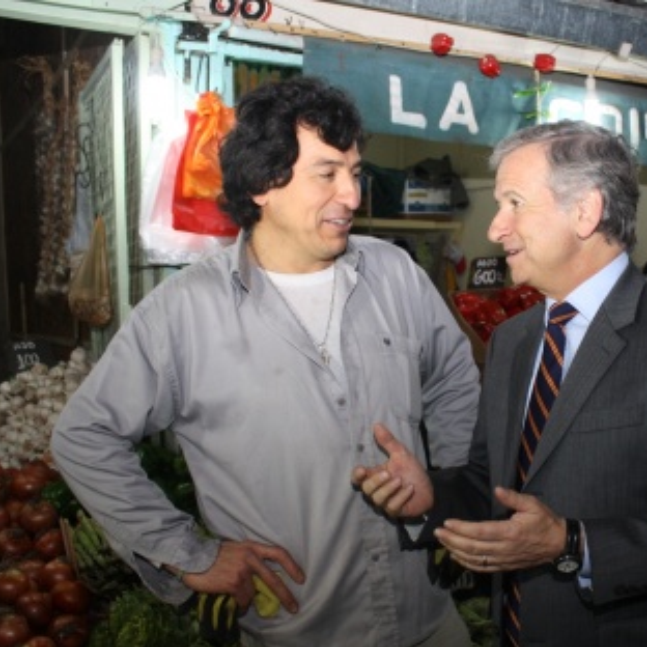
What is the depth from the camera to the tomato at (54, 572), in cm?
358.2
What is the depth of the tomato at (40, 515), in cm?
386.1
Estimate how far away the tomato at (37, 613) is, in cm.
343.4
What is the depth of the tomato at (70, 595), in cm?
349.8
